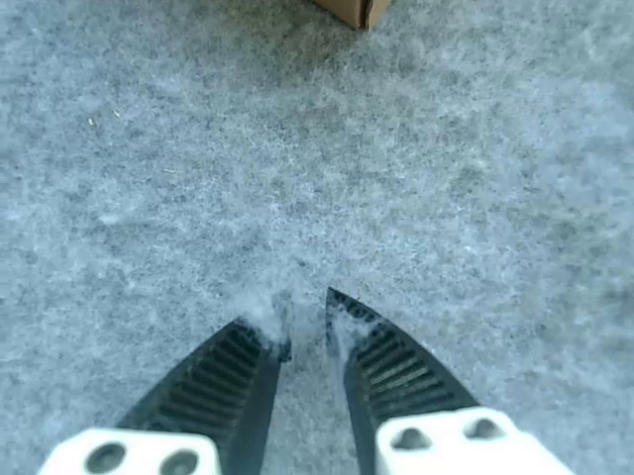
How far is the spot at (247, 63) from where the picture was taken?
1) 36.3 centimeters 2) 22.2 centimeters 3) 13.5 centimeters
3)
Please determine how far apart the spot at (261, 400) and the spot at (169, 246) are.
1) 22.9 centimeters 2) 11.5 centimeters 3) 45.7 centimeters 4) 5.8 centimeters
4)
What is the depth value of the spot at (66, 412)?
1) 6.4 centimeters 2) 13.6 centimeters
2)
